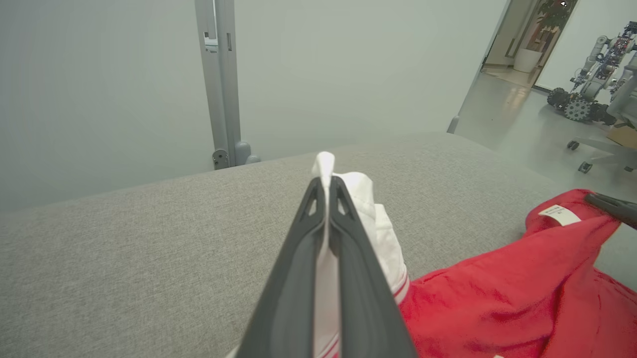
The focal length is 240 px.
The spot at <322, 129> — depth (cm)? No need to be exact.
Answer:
75 cm
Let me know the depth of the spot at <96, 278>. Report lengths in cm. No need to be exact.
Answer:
17 cm
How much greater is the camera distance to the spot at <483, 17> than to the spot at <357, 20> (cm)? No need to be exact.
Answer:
16 cm
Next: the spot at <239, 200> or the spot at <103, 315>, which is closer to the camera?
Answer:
the spot at <103, 315>
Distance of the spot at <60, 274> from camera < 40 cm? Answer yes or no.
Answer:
yes
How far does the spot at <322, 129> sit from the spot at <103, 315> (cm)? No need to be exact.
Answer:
66 cm
